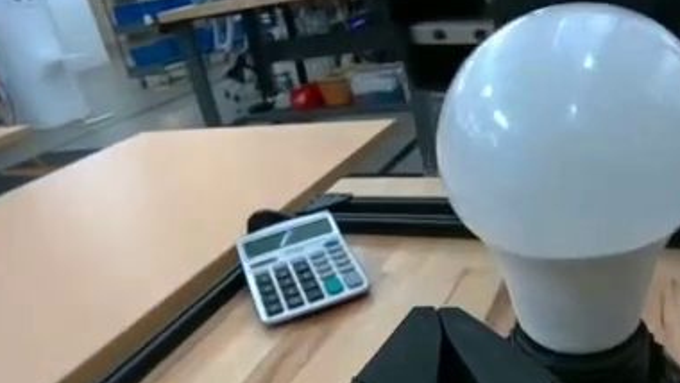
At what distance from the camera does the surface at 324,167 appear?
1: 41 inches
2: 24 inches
1
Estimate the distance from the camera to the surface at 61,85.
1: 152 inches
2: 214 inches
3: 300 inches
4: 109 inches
2
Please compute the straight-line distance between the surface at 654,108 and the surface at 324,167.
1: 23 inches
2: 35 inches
2
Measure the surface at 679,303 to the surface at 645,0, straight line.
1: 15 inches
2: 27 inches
1
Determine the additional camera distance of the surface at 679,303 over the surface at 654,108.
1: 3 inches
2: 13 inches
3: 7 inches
2
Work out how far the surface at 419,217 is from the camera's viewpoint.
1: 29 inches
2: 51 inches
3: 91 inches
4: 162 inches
1
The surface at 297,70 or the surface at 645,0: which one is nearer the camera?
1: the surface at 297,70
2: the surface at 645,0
2
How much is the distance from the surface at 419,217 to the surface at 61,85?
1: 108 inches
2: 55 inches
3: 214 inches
3
